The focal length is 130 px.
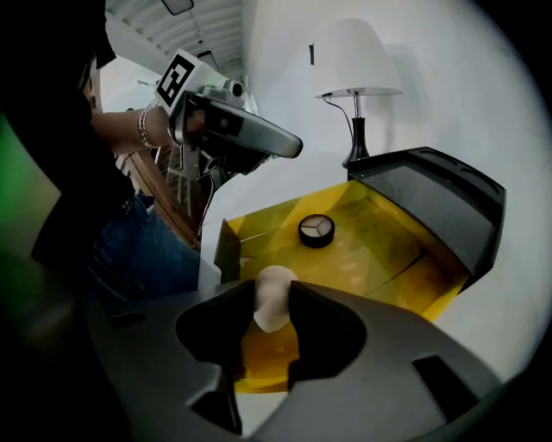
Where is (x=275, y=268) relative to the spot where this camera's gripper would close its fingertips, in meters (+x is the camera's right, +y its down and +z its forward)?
(0.008, -0.007, 0.005)

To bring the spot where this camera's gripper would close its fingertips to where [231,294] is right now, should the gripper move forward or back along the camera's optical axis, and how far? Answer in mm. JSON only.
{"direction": "back", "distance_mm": 39}

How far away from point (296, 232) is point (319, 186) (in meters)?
0.16

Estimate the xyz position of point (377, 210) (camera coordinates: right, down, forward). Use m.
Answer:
(0.169, -0.012, 0.179)

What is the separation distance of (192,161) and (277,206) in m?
0.13

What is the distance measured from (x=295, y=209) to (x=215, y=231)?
0.622 feet

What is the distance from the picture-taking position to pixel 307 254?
16.5 centimetres

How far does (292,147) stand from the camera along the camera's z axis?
121 mm

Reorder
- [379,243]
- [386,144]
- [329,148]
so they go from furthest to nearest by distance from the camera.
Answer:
[329,148], [386,144], [379,243]

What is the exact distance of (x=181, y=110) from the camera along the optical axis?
9.3 cm

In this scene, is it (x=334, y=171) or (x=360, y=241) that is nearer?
(x=360, y=241)

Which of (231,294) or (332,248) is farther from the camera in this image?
(332,248)

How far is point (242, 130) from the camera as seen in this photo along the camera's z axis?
0.11 meters

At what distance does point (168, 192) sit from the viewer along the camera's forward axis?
0.95 metres

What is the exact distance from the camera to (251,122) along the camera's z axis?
105mm

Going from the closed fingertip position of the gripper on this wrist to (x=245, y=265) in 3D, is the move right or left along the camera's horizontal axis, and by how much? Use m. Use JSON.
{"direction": "left", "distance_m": 0.035}

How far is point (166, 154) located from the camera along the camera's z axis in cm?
180.7

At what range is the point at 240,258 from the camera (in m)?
0.19

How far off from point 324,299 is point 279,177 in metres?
0.38

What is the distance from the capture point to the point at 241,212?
0.999 ft

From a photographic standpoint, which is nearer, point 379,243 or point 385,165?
point 379,243

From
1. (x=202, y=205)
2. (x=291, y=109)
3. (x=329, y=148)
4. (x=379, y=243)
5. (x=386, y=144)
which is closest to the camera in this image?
(x=379, y=243)

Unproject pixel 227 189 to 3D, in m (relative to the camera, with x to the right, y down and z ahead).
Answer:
(-0.173, -0.102, 0.452)

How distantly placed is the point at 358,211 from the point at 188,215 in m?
1.43

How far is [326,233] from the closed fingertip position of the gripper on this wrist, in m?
0.10

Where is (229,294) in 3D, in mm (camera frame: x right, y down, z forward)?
(-26, 45, 67)

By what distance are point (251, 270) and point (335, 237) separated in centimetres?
12.6
